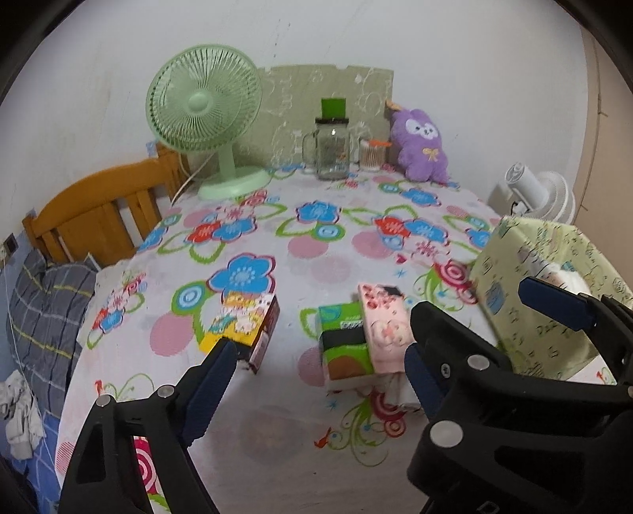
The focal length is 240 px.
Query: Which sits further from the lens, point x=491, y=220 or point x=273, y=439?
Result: point x=491, y=220
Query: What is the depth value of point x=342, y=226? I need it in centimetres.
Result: 35.0 centimeters
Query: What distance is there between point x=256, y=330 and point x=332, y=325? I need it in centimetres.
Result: 6.1 centimeters
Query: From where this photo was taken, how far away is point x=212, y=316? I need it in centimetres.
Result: 22.9 centimeters
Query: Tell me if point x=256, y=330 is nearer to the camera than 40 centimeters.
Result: yes
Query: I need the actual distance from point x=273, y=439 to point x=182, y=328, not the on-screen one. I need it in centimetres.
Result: 14.5 centimeters
